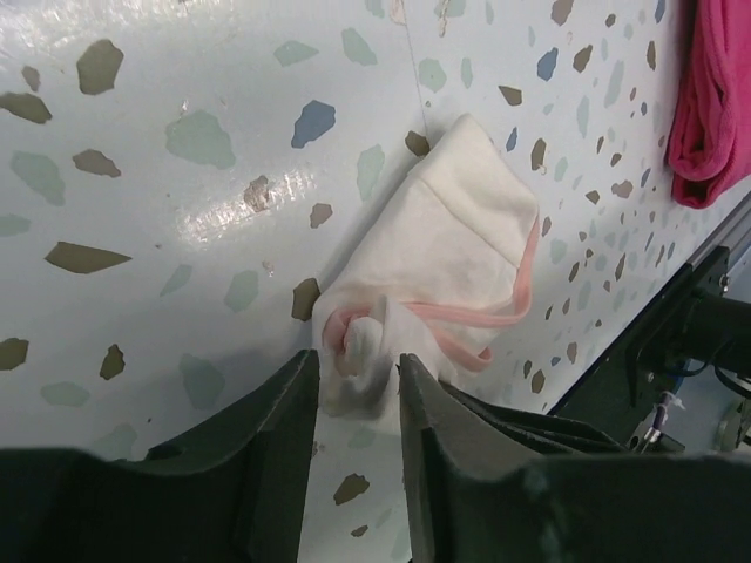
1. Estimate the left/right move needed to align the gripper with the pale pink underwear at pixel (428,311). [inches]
right by 1.1 in
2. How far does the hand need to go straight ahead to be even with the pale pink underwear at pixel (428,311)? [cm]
approximately 3.4 cm
